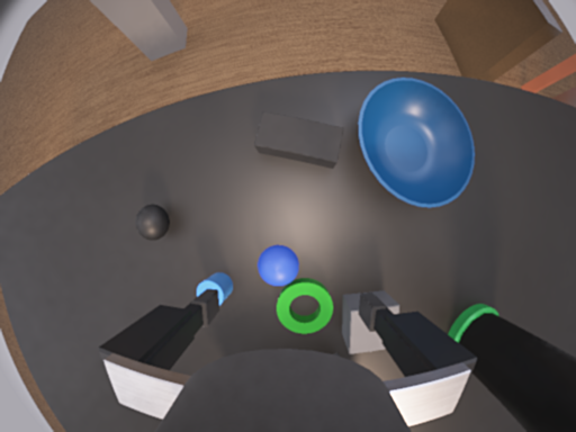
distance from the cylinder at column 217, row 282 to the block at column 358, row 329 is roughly 14.0cm
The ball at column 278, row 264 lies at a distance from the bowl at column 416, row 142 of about 20.1cm.
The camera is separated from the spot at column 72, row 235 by 26.3cm.
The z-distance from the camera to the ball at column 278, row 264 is 20.6cm.
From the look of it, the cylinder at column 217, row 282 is 21.7cm from the camera.
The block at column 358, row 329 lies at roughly 19.4cm from the camera.
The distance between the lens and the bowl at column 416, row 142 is 23.2cm.
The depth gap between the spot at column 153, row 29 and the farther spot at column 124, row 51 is 26.1cm.
